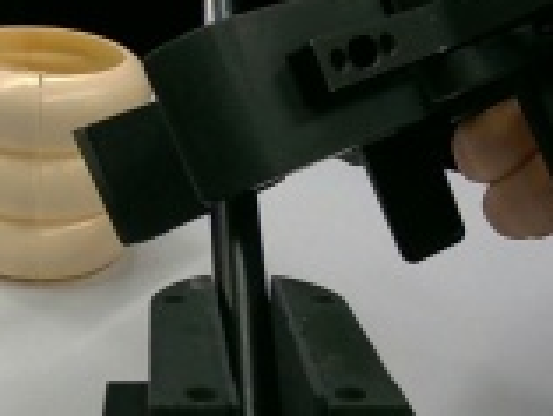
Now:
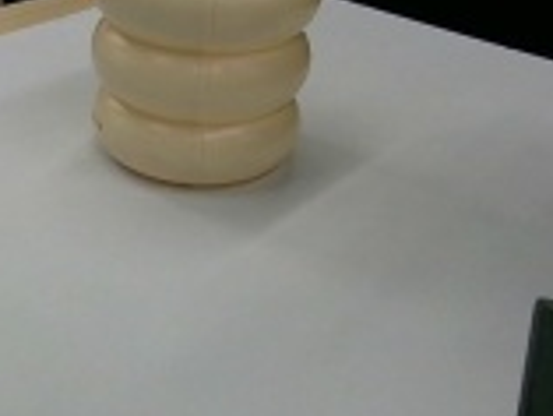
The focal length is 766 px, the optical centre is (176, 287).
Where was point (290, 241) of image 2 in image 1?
[126, 333]
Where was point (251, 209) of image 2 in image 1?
[91, 301]
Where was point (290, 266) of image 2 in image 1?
[123, 358]
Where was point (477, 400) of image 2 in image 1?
out of view
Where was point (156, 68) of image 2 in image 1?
out of view
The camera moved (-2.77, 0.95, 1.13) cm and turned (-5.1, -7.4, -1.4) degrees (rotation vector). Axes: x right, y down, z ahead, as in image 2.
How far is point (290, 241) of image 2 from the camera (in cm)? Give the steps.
Same point in image 1: (126, 333)
Lens distortion: small
Without the rotation = (126, 333) rotated by (5.1, 7.4, 1.4) degrees = (225, 265)
Parallax in x = 225 - 290 = -65 px
Pixels from centre = 225 - 176 = 49 px
Depth = (focal length × move right - pixels from centre × move ahead) / parallax = (766 × (-2.77) - 49 × 1.13) / (-65) = (-2121.82 - 55.37) / (-65) = -2177.19 / (-65) = 33.5 cm
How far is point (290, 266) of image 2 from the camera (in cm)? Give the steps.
Same point in image 1: (123, 358)
Lens distortion: small
Without the rotation = (123, 358) rotated by (5.1, 7.4, 1.4) degrees = (221, 289)
Parallax in x = 221 - 290 = -69 px
Pixels from centre = 221 - 176 = 45 px
Depth = (focal length × move right - pixels from centre × move ahead) / parallax = (766 × (-2.77) - 45 × 1.13) / (-69) = (-2121.82 - 50.85) / (-69) = -2172.67 / (-69) = 31.5 cm
